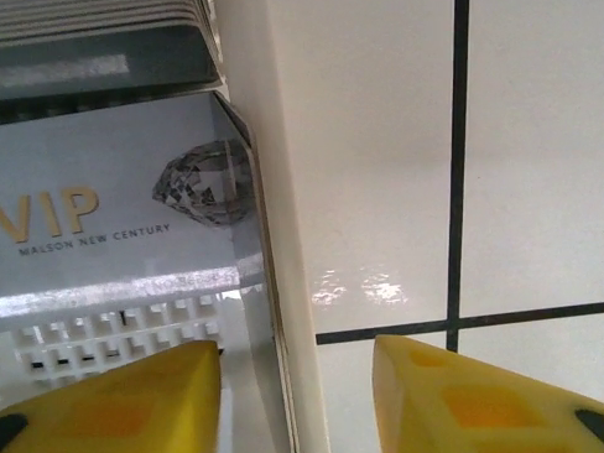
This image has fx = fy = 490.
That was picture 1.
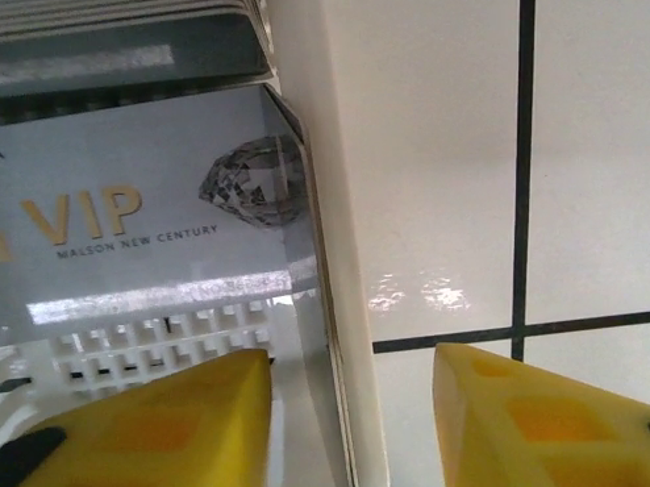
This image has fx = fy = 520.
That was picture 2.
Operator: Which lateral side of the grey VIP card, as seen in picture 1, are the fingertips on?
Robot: right
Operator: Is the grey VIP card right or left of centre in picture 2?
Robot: left
